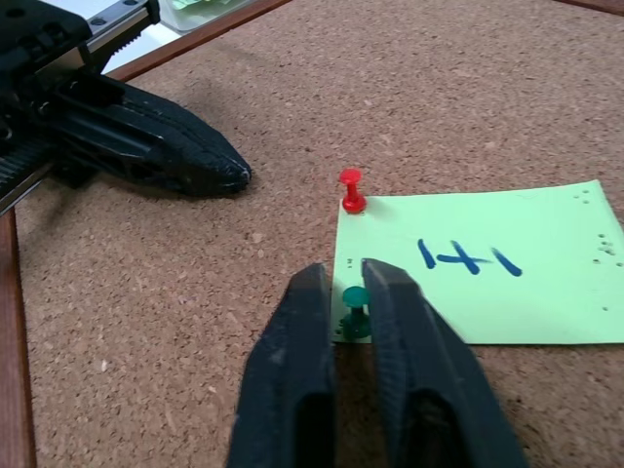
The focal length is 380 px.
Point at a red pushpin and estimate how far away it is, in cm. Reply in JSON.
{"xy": [351, 190], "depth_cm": 12.1}
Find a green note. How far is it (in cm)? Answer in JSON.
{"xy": [497, 274], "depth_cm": 10.3}
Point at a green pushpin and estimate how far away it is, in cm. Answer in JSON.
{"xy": [356, 305], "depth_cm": 9.4}
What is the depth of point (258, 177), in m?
0.148
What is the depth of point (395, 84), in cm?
16.7
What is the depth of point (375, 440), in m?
0.085
